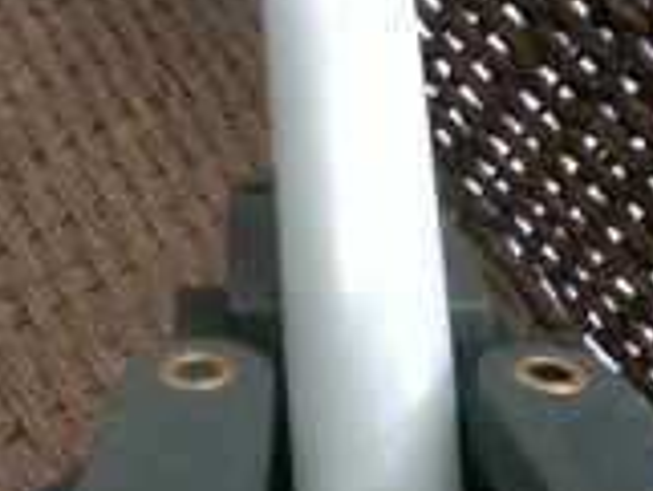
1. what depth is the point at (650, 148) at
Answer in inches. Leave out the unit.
9.6
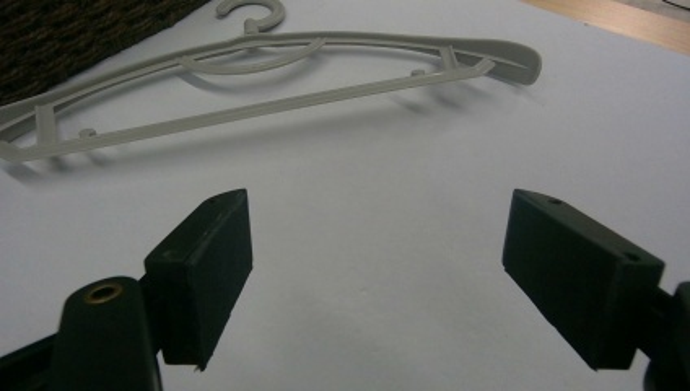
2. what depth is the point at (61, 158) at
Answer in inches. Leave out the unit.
9.6
